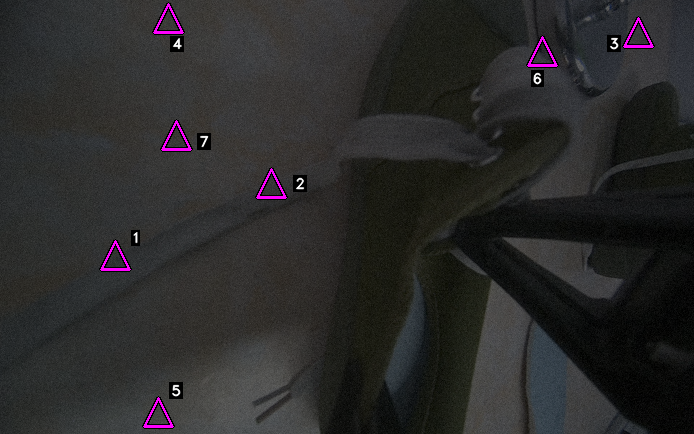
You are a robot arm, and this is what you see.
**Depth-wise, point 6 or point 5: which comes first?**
Point 5.

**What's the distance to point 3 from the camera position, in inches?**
Roughly 13.6 inches.

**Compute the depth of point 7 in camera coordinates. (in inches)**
Roughly 3.6 inches.

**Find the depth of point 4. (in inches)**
Roughly 3.5 inches.

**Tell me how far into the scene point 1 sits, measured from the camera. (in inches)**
Roughly 3.4 inches.

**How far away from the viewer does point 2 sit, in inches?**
Roughly 4.3 inches.

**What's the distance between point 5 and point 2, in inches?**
Roughly 3.7 inches.

